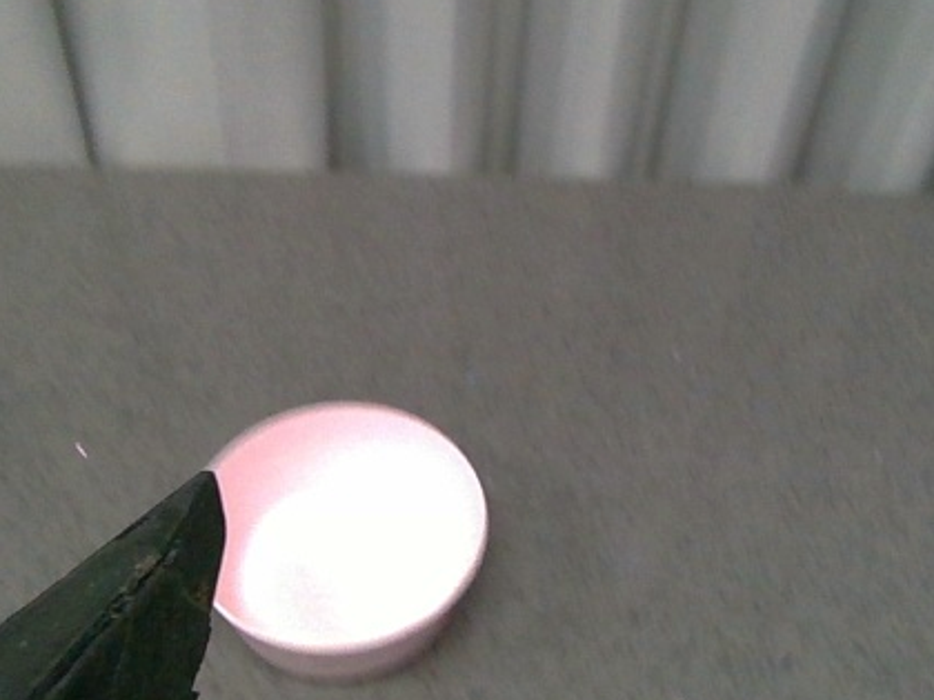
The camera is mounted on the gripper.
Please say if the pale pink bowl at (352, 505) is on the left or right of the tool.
left
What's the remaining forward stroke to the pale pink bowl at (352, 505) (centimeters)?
~24.4 centimeters
